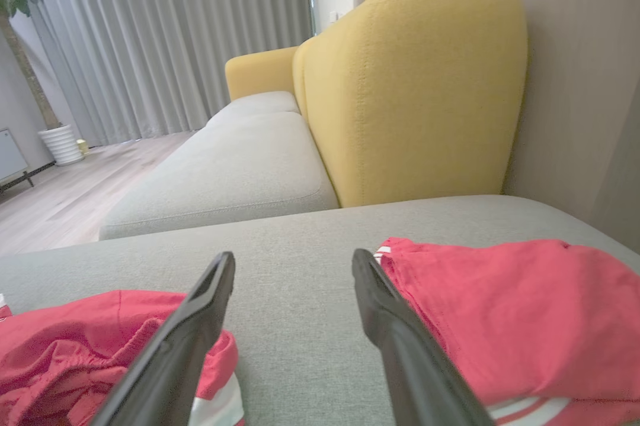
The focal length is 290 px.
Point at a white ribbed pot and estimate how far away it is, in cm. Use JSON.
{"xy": [58, 142], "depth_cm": 290.3}
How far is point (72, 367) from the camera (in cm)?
19.6
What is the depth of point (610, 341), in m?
0.179
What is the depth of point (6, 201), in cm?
220.0
